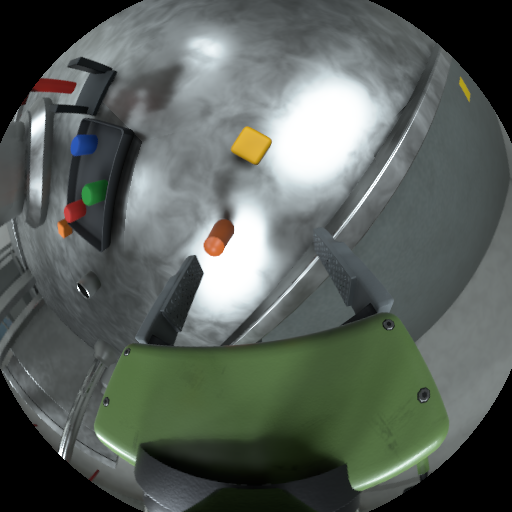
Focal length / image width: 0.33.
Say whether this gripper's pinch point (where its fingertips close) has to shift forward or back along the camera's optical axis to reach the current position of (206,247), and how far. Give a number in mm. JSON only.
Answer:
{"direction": "forward", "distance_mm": 28}

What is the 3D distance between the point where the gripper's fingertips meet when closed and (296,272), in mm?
104

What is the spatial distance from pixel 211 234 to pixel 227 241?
2.1 cm

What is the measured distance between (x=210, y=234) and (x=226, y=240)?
0.063 feet

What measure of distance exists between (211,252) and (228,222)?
56 millimetres

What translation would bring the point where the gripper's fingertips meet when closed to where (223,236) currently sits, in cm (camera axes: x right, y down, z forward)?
(-3.5, -1.9, 3.7)

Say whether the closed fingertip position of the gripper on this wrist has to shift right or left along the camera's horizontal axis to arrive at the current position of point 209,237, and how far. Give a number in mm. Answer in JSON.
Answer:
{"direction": "left", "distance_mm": 48}

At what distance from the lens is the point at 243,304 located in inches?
11.52

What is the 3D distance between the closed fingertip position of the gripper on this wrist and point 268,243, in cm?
9.0

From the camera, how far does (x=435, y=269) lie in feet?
4.20

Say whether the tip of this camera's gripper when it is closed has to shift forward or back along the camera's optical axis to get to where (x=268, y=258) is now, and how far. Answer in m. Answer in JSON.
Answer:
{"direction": "forward", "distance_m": 0.099}

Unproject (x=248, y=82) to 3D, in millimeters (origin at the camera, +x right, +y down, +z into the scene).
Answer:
(-9, -212, 127)

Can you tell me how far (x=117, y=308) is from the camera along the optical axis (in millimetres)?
339

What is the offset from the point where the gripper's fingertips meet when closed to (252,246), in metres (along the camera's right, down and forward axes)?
(-0.004, -0.010, 0.090)

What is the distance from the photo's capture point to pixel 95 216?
0.691 feet

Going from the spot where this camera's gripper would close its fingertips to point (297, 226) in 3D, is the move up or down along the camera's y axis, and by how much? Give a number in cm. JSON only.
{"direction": "up", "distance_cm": 3.7}

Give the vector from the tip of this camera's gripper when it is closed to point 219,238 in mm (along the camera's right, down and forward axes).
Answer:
(-37, -16, 27)

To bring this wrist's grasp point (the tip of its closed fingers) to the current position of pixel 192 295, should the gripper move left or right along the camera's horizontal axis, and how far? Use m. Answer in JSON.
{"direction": "left", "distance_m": 0.049}

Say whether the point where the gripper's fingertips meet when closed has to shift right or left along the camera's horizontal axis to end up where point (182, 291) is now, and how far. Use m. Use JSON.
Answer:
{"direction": "left", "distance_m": 0.052}

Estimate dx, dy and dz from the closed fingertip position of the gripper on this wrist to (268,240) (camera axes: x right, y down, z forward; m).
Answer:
(0.018, -0.018, 0.085)
